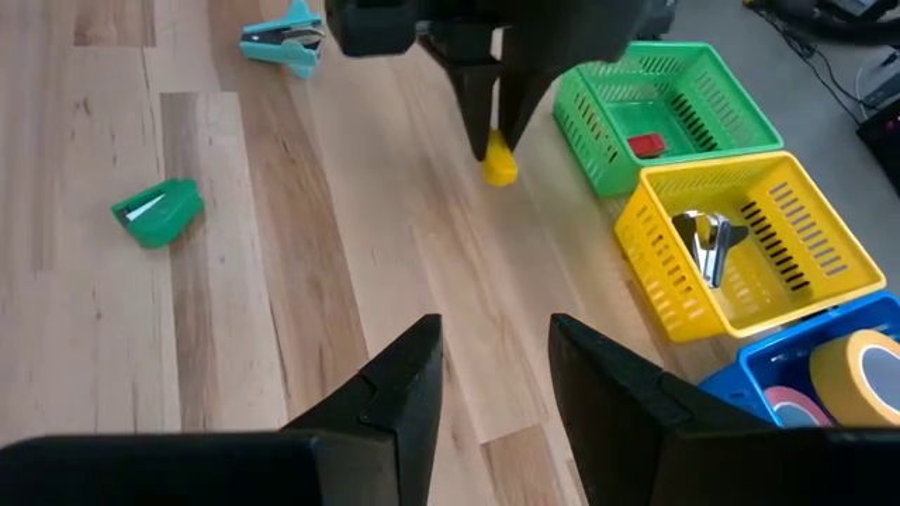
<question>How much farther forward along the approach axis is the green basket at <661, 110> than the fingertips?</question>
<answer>About 33.4 cm.</answer>
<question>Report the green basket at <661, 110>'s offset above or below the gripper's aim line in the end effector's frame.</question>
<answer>It's 3.3 cm up.</answer>
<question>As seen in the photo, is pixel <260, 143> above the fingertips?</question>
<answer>Yes.</answer>
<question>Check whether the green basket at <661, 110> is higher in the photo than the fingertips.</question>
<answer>Yes.</answer>
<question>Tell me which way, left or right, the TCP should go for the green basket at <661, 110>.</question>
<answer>Confirmed: right.</answer>
